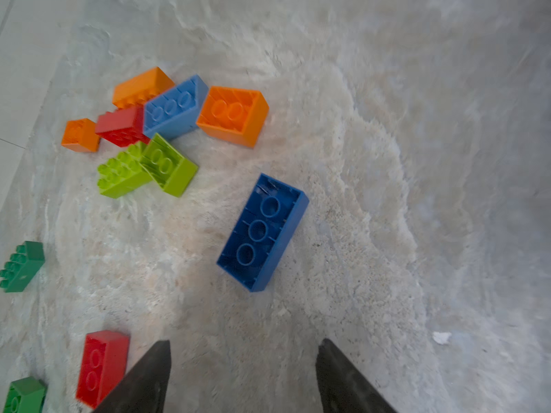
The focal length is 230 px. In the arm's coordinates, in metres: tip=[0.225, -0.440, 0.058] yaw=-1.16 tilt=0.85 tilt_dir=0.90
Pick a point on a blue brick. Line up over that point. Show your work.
Blue brick: at (174, 109)
Where the gripper would land: (284, 325)
Error right in the image ≈ -0.082 m
Error up in the image ≈ 0.157 m
Image right, in the arm's axes = (cos(yaw), sin(yaw)) = (cos(-1.16), sin(-1.16)) = (0.399, -0.917)
Image up, in the arm's axes = (-sin(yaw), cos(yaw)) = (0.917, 0.399)
Move = error right * image right + error up * image up = -0.082 * (0.399, -0.917) + 0.157 * (0.917, 0.399) = (0.111, 0.138) m
Goal = tip + move = (0.225, -0.440) + (0.111, 0.138) = (0.336, -0.302) m
Distance to move = sqrt(0.111^2 + 0.138^2) = 0.177 m
Lined up already (within 0.02 m)? 0.177 >= 0.02, so no
